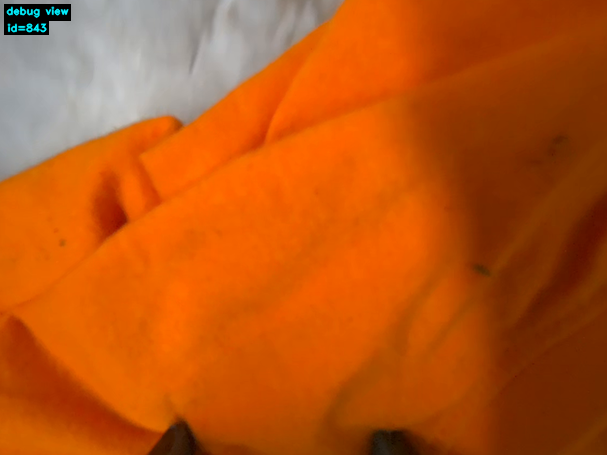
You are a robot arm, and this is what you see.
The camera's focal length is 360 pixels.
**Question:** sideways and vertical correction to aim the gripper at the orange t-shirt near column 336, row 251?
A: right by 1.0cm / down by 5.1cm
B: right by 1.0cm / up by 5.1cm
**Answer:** B

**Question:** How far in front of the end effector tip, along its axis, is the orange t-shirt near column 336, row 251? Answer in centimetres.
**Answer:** 0.5cm

